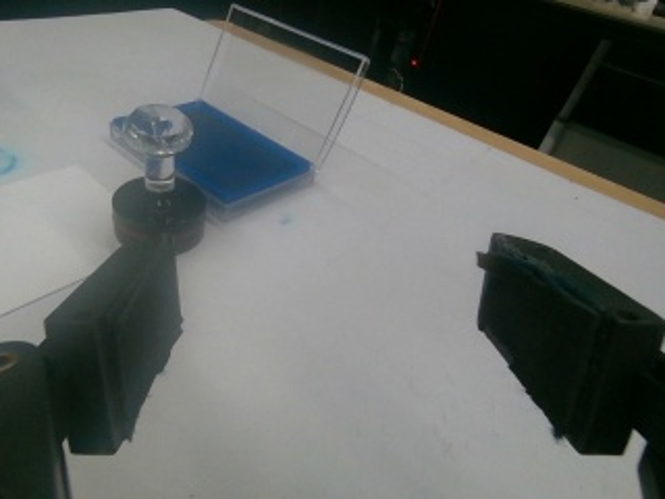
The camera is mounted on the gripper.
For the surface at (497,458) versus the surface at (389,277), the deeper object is the surface at (389,277).
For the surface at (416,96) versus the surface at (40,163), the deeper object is the surface at (416,96).
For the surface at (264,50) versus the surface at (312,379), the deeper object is the surface at (264,50).
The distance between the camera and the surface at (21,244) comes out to 23.2 centimetres.
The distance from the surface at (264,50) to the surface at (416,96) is 189.6 centimetres.
